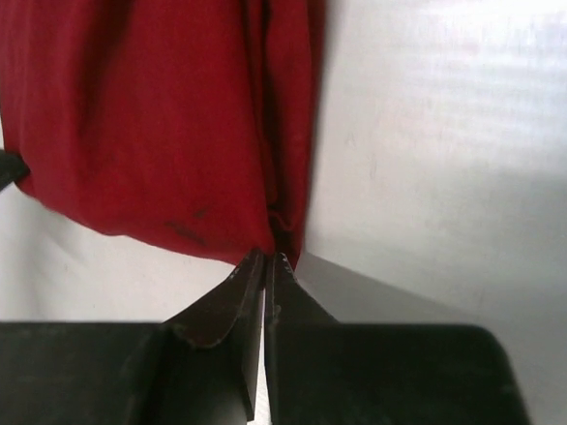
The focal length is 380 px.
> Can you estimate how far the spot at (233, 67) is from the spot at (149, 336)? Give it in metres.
0.126
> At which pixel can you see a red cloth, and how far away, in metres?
(146, 108), 0.175 metres
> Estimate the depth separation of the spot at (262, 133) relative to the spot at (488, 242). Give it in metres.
0.036
